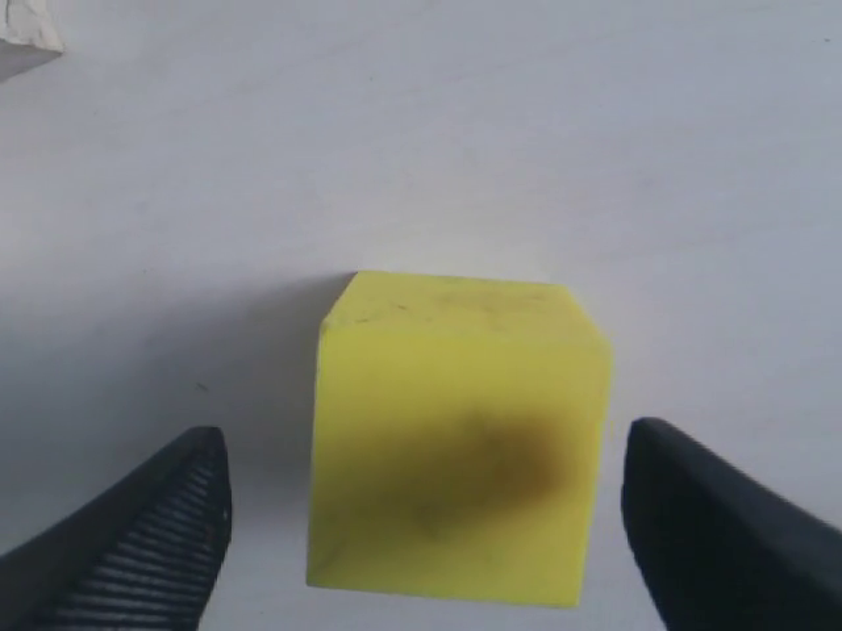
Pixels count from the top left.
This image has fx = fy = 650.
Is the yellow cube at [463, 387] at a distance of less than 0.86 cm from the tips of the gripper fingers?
Nope.

